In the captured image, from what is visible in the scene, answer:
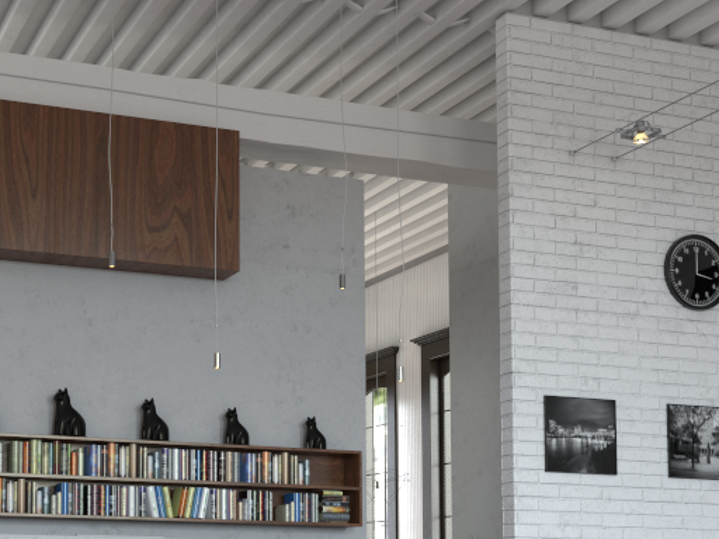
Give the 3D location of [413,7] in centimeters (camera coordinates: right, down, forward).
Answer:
(33, -161, 840)

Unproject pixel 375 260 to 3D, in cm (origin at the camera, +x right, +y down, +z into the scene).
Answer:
(18, -9, 1449)

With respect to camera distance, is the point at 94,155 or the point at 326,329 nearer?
the point at 94,155

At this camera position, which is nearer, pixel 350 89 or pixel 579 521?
pixel 579 521

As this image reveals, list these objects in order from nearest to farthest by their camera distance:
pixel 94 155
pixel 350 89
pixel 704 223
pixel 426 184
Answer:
pixel 94 155 → pixel 704 223 → pixel 350 89 → pixel 426 184

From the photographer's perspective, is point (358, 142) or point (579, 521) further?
point (358, 142)

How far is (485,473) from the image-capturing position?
10109 millimetres

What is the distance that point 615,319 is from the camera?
8410 millimetres

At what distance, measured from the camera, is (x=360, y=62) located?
9.16 metres

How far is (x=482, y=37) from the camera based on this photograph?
29.9 ft

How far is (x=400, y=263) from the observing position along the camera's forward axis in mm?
14625

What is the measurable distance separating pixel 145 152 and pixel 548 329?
2758 millimetres

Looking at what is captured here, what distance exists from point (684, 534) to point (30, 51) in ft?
17.9

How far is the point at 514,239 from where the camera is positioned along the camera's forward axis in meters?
8.17

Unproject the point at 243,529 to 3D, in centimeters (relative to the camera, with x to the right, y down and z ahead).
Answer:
(-74, 169, 799)

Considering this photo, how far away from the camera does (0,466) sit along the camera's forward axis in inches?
283

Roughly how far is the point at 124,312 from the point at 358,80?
8.80 ft

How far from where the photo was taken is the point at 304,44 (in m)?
9.09

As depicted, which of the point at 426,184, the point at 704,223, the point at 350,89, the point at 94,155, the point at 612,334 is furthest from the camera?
the point at 426,184

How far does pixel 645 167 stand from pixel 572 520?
2.39 meters

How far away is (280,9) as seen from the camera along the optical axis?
8.29 m

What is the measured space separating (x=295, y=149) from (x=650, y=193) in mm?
2319

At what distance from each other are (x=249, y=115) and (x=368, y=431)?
7.51 meters
